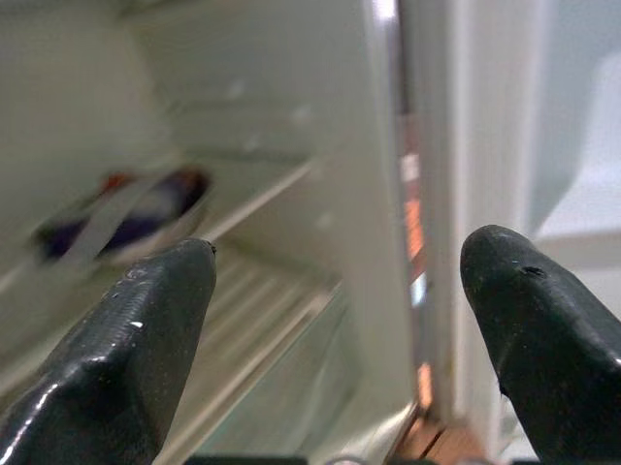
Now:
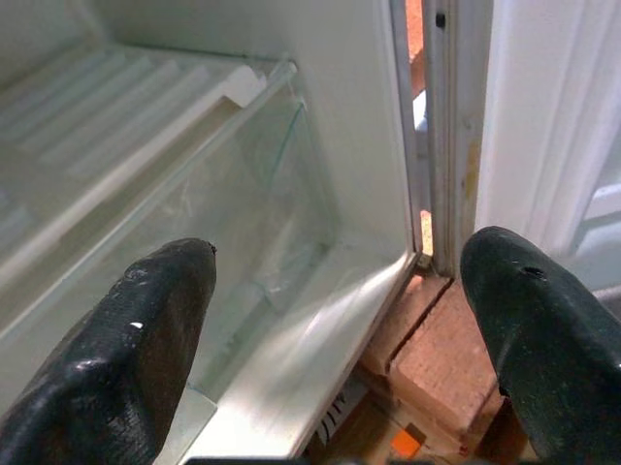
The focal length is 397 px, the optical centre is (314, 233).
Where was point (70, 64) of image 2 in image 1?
hidden
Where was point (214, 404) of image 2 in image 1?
out of view
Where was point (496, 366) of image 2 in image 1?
on the gripper
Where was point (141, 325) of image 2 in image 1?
on the gripper
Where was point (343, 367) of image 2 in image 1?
out of view
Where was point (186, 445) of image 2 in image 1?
out of view
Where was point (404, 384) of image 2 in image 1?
out of view
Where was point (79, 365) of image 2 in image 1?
on the gripper
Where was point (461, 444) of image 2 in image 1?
out of view
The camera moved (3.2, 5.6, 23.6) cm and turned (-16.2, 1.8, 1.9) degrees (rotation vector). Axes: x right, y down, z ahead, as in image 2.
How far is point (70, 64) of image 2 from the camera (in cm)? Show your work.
Match in image 1: hidden, so can't triangulate
Estimated depth ~ 36.4 cm
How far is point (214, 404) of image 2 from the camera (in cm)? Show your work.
Match in image 1: out of view, so can't triangulate
Estimated depth ~ 39.1 cm
